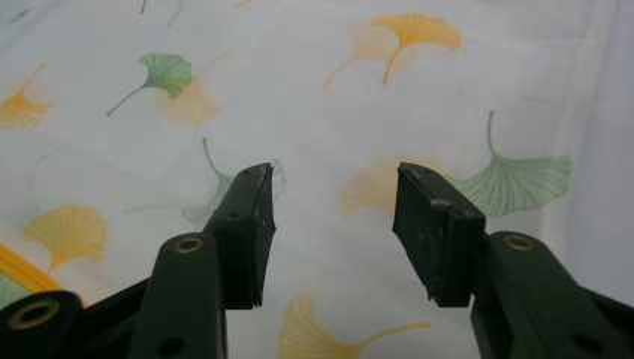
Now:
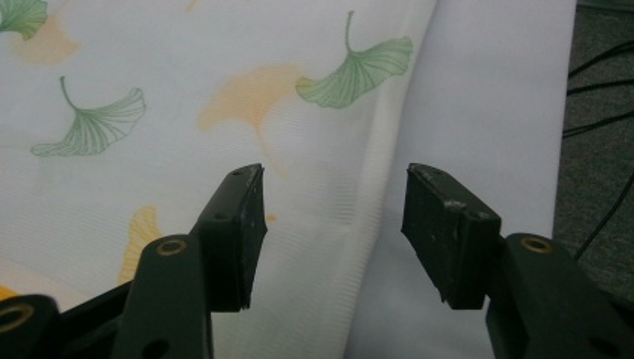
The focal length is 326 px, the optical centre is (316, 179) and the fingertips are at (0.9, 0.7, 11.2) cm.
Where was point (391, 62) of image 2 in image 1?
[550, 180]
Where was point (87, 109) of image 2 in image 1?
[229, 176]
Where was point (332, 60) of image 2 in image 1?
[475, 160]
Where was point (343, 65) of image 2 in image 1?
[488, 168]
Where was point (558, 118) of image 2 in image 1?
out of view
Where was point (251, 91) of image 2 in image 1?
[392, 181]
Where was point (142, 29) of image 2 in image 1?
[281, 99]
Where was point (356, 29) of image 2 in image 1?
[500, 132]
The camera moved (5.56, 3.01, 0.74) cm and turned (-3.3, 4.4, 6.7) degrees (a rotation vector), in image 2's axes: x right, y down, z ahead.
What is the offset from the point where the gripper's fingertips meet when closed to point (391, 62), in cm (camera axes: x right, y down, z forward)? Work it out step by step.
In image 1: (550, 180)
Lens distortion: small
Without the rotation = (550, 180) rotated by (3.3, -4.4, -6.7) degrees = (512, 137)
Shift in x = 512 - 391 = 121 px
Pixels from centre = 512 - 316 = 196 px
Depth = (focal length * move right - pixels from centre * move ahead) / shift = (326 * 5.56 - 196 * 0.74) / 121 = (1812.56 - 145.04) / 121 = 1667.52 / 121 = 13.8 cm
Right of the camera = (x - centre x) * depth / focal length = (391 - 316) * 13.8 / 326 = 3.2 cm
Down from the camera = (y - centre y) * depth / focal length = (62 - 179) * 13.8 / 326 = -5.0 cm
From the fingertips = (right, down, depth) - fingertips = (3.2, -5.0, 13.8) - (0.9, 0.7, 11.2) = (2.3, -5.7, 2.6) cm
Would the fingertips close on that exact spot? no
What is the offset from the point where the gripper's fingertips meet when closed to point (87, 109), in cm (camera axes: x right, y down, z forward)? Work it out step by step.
In image 1: (229, 176)
Lens distortion: small
Without the rotation = (229, 176) rotated by (3.3, -4.4, -6.7) degrees = (201, 169)
Shift in x = 201 - 87 = 114 px
Pixels from centre = 201 - 316 = -115 px
Depth = (focal length * move right - pixels from centre * move ahead) / shift = (326 * 5.56 - (-115) * 0.74) / 114 = (1812.56 - (-85.1)) / 114 = 1897.66 / 114 = 16.6 cm
Right of the camera ~ -11.8 cm
Down from the camera ~ -3.6 cm
From the fingertips = (right, down, depth) - fingertips = (-11.8, -3.6, 16.6) - (0.9, 0.7, 11.2) = (-12.7, -4.3, 5.4) cm
Would the fingertips close on that exact spot? no
